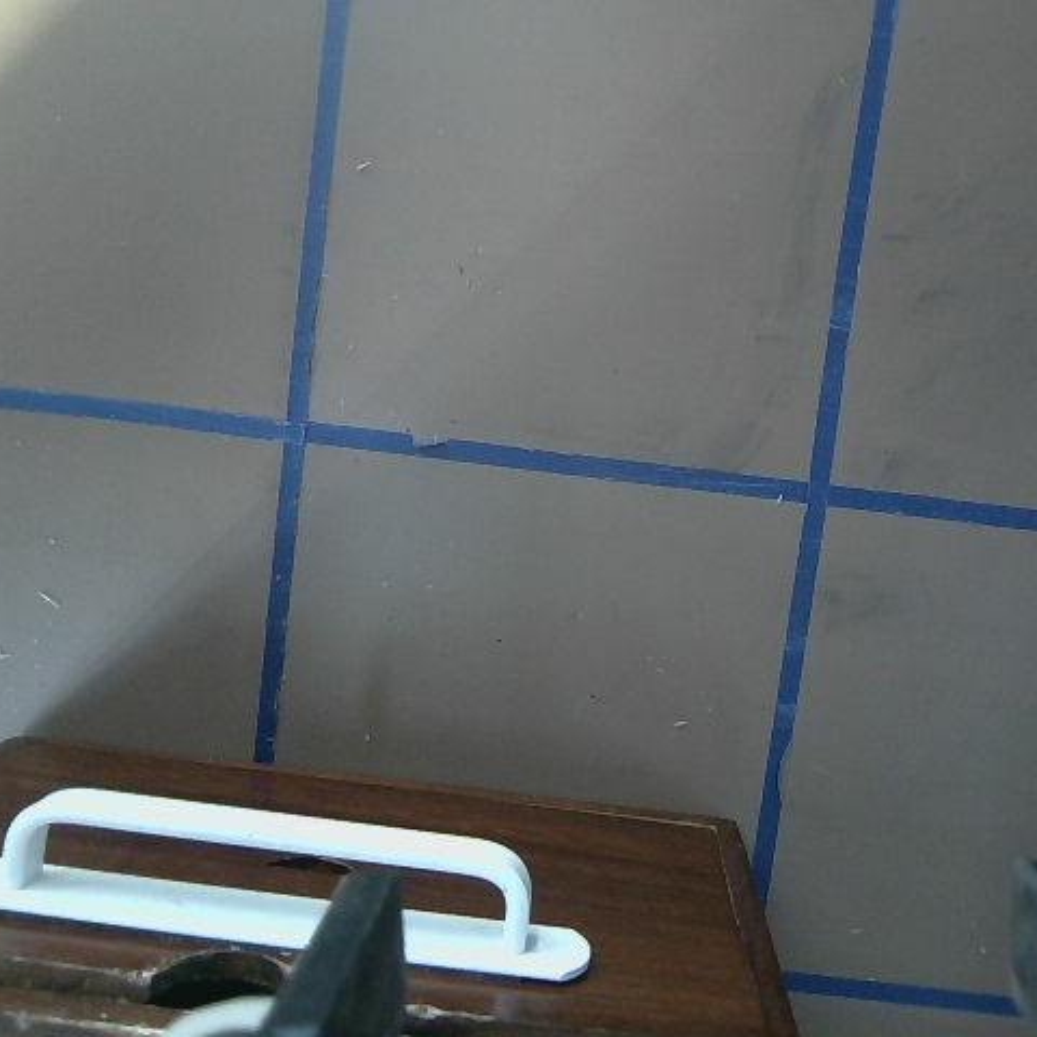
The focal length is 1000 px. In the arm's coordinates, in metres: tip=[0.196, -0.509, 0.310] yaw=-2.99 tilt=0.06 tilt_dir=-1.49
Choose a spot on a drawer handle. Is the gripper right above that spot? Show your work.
Drawer handle: pixel (260, 828)
Where the gripper would land: (656, 620)
Offset right in the image: about -0.127 m
Offset up in the image: about -0.039 m
Image right, in the arm's axes = (cos(yaw), sin(yaw)) = (cos(-2.99), sin(-2.99)) = (-0.989, -0.151)
Image up, in the arm's axes = (-sin(yaw), cos(yaw)) = (0.151, -0.989)
Move = offset right * image right + offset up * image up = -0.127 * (-0.989, -0.151) + (-0.039) * (0.151, -0.989) = (0.120, 0.058) m
Target = tip + move = (0.196, -0.509) + (0.120, 0.058) = (0.316, -0.451) m
Length of the move = sqrt(0.120^2 + 0.058^2) = 0.133 m
Lined up (within 0.02 m)? 0.133 >= 0.02, so no
